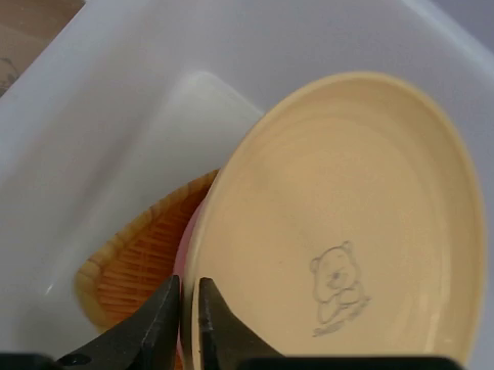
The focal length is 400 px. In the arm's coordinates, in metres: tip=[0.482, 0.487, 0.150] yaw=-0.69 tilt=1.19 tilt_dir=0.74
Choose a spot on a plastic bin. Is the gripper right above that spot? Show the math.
Plastic bin: pixel (130, 118)
Going straight down, the gripper lands at: (187, 285)
Offset right in the image ≈ -0.014 m
Offset up in the image ≈ 0.126 m
Image right, in the arm's axes = (cos(yaw), sin(yaw)) = (cos(-0.69), sin(-0.69)) = (0.771, -0.637)
Image up, in the arm's axes = (-sin(yaw), cos(yaw)) = (0.637, 0.771)
Move = offset right × image right + offset up × image up = -0.014 × (0.771, -0.637) + 0.126 × (0.637, 0.771) = (0.069, 0.106) m
New position = tip + move = (0.482, 0.487) + (0.069, 0.106) = (0.551, 0.593) m
Distance to move = √(0.069² + 0.106²) = 0.126 m
Lined up (within 0.02 m)? 0.126 ≥ 0.02, so no
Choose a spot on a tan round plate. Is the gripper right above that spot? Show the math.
Tan round plate: pixel (340, 232)
Going straight down, the gripper lands at: (187, 285)
Offset right in the image ≈ 0.086 m
Offset up in the image ≈ 0.036 m
Image right, in the arm's axes = (cos(yaw), sin(yaw)) = (cos(-0.69), sin(-0.69)) = (0.771, -0.637)
Image up, in the arm's axes = (-sin(yaw), cos(yaw)) = (0.637, 0.771)
Move = offset right × image right + offset up × image up = 0.086 × (0.771, -0.637) + 0.036 × (0.637, 0.771) = (0.089, -0.027) m
New position = tip + move = (0.482, 0.487) + (0.089, -0.027) = (0.571, 0.460) m
Distance to move = √(0.089² + (-0.027)²) = 0.093 m
Lined up (within 0.02 m)? 0.093 ≥ 0.02, so no
